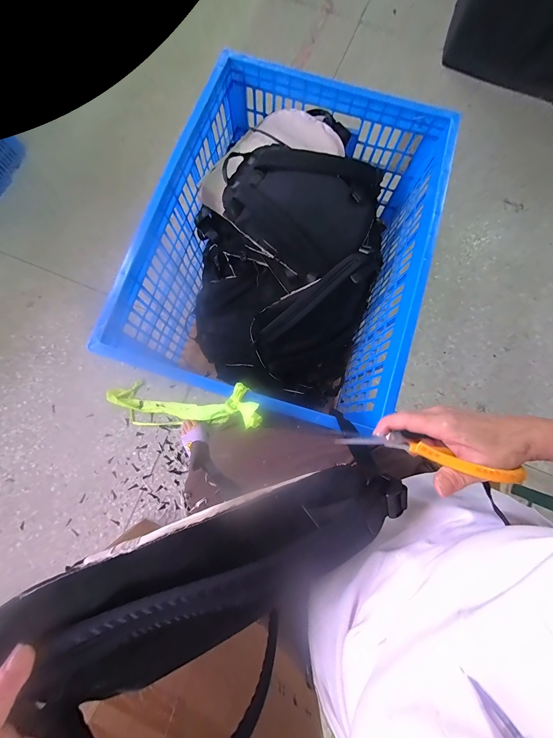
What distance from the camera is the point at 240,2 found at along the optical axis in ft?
3.91

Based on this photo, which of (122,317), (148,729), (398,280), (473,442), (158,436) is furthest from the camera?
(158,436)

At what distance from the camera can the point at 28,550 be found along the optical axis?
0.92 metres

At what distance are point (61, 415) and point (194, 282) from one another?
668mm

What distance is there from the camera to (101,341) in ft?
1.83

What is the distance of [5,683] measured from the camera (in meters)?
0.20

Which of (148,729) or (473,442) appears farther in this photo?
(148,729)

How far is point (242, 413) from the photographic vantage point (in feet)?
1.67

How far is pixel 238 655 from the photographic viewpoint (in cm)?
55.4

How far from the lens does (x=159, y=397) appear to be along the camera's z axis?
998mm

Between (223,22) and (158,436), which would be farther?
(223,22)

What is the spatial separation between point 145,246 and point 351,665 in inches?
29.84

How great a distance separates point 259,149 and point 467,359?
3.235 ft

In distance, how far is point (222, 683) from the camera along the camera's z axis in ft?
1.61

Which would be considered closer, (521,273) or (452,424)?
(452,424)

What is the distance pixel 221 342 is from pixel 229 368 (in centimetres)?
9.4

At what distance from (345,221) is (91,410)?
1028mm

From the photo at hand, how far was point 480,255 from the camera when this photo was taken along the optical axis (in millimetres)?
1102

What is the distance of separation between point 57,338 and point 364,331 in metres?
1.10

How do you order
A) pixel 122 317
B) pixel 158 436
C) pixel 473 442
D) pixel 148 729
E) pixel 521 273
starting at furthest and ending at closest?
pixel 521 273 → pixel 158 436 → pixel 122 317 → pixel 148 729 → pixel 473 442

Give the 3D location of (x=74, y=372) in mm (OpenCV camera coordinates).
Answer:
(-731, 11, 997)

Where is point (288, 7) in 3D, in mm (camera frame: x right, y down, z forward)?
(52, -1626, 1233)

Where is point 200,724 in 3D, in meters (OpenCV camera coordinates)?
(-0.114, 0.532, 0.418)
